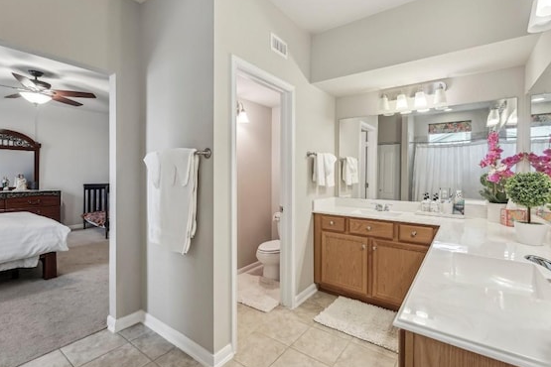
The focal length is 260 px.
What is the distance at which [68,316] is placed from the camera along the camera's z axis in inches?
93.7

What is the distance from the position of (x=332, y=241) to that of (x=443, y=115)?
163 centimetres

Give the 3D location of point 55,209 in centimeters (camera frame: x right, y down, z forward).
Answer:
(-429, 50, 524)

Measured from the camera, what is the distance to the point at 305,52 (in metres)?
2.58

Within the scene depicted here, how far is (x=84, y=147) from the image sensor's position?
19.4 feet

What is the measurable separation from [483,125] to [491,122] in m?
0.06

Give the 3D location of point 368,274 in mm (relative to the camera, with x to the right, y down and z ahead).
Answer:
(878, 848, 2464)

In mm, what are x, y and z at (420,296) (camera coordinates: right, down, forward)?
(495, 383, 893)

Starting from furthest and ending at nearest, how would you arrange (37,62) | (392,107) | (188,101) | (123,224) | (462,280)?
(37,62) > (392,107) > (123,224) > (188,101) > (462,280)

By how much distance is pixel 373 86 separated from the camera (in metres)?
2.72

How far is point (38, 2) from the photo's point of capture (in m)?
1.66

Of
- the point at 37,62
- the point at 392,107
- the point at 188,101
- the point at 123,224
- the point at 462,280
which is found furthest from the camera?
the point at 37,62

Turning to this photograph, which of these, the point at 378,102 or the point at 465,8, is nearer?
the point at 465,8

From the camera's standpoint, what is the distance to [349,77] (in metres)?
2.47

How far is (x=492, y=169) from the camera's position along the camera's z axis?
2133 mm

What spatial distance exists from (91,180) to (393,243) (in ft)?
21.1

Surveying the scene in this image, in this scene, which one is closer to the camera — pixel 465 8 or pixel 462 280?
pixel 462 280

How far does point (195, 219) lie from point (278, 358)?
3.67 feet

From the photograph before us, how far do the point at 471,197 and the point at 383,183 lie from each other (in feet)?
2.55

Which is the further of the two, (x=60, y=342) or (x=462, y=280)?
(x=60, y=342)

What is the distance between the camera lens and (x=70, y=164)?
5723mm

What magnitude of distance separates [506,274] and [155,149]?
7.64 ft

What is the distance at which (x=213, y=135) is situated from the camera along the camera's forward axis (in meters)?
1.71
